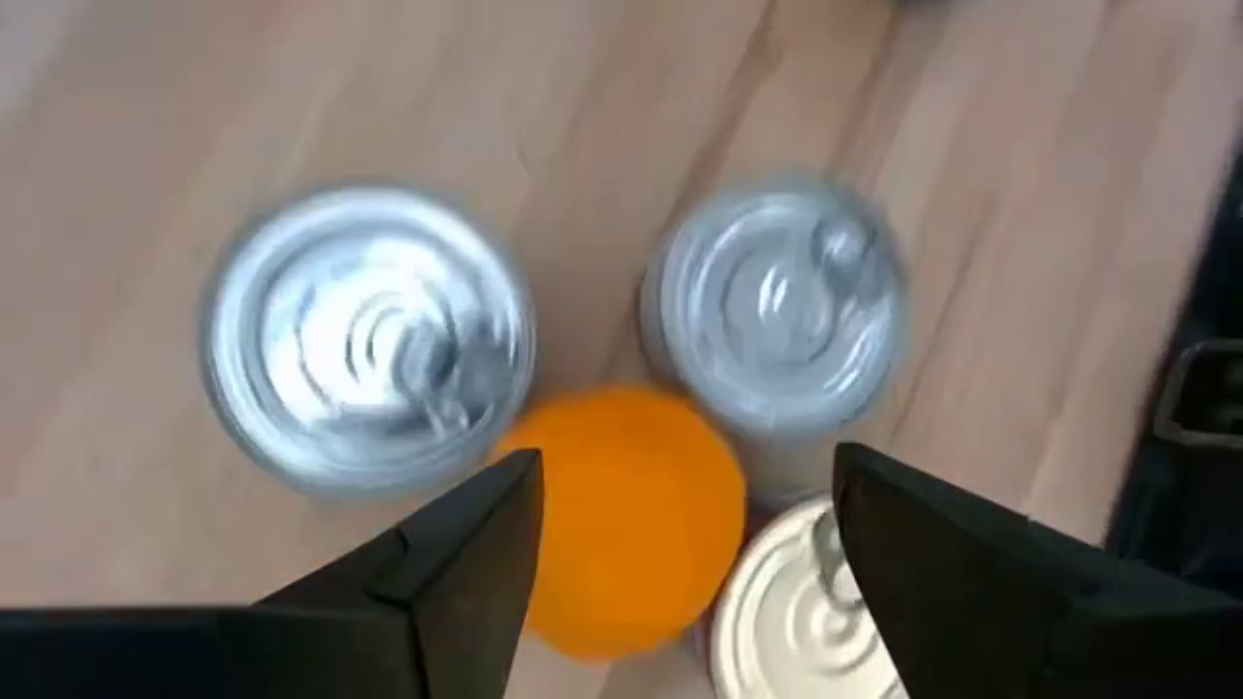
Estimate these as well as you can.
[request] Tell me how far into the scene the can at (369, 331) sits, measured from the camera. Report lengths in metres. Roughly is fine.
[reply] 0.16 m.
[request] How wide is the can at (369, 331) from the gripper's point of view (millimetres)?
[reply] 82 mm.
